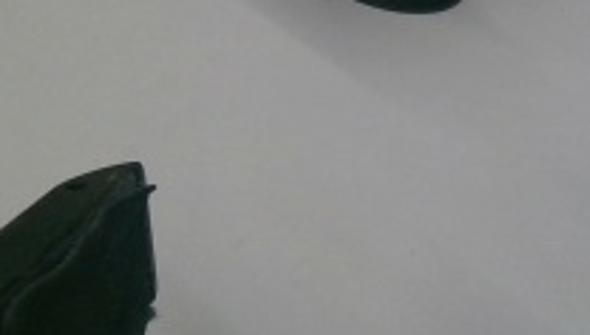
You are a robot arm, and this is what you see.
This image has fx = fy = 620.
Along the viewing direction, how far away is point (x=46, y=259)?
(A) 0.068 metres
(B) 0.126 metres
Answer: A
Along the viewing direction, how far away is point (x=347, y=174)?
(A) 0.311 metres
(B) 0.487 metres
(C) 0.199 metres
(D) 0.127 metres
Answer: C
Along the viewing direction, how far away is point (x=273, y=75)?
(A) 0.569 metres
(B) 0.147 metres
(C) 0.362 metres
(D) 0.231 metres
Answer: D
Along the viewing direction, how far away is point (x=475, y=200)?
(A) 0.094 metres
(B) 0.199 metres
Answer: B
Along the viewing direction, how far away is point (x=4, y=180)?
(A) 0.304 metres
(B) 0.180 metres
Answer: B
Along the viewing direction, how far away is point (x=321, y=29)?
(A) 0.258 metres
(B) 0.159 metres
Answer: A
